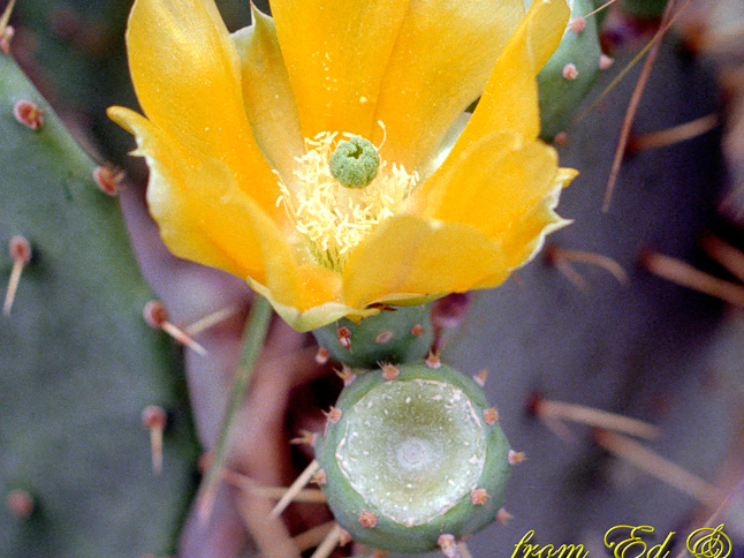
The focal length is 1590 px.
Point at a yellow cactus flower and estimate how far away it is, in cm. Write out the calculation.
Location: (347, 119)
Endpoints: (112, 108), (575, 174)
Span in the image = √((575 − 112)² + (174 − 108)²) = 468 px
Physical span ≈ 6.7 cm
Distance from the camera = focal length × physical span ÷ span in the image = 1590 × 6.7 ÷ 468 = 22.8 cm
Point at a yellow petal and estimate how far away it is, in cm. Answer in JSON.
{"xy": [195, 75], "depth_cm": 22.5}
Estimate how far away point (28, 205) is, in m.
0.241
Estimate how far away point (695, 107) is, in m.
0.311
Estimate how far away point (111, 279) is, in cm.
24.4
